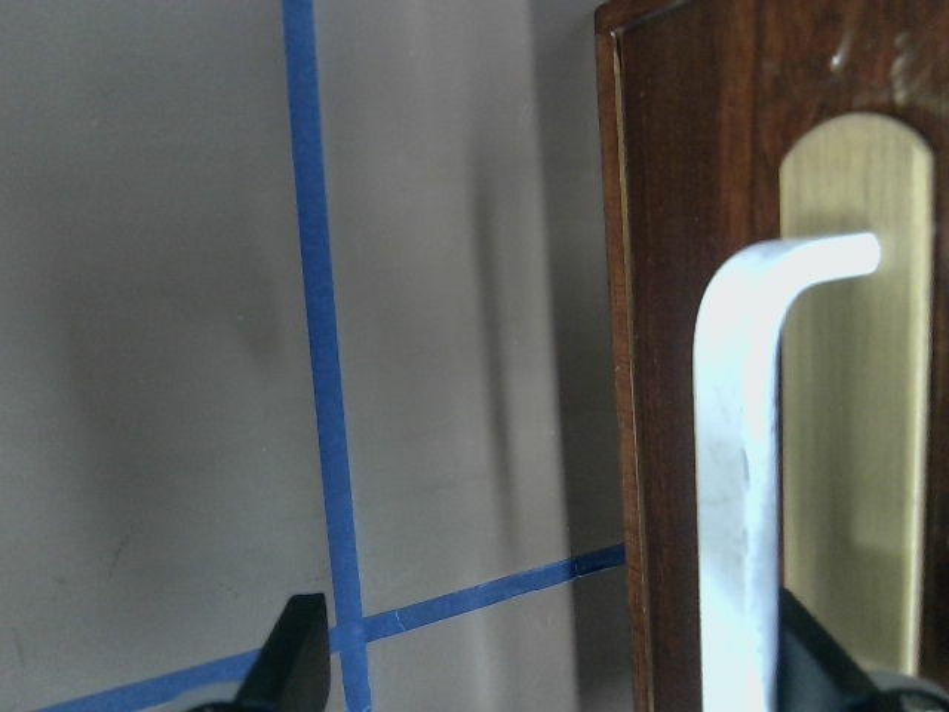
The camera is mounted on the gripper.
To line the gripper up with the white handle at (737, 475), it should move 3.8 cm to the right and 3.7 cm up.
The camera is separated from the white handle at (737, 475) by 13.5 cm.
